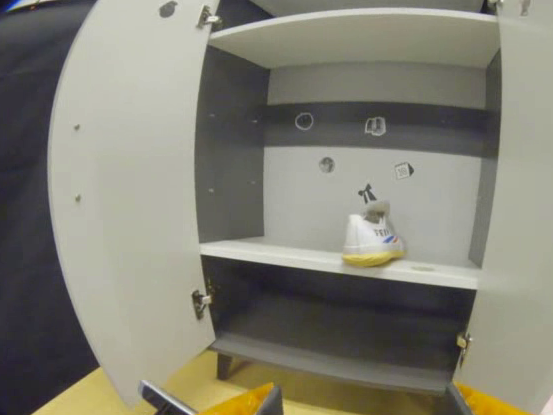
Compared with pixel (502, 223), is pixel (154, 135) farther from the camera? True or false?

True.

I'd like the distance from the camera to pixel (366, 193). In centimeters, please.

Roughly 67.3 cm.

Estimate the extra distance from the camera to pixel (196, 293) compared with pixel (468, 414). In centimeters, please.

Roughly 45.3 cm.

Where along the depth axis is pixel (379, 288), counting from the camera in centimeters?

Roughly 67.5 cm.

Can you tell how far pixel (200, 323) is from the camera in centimeters?

Roughly 54.1 cm.

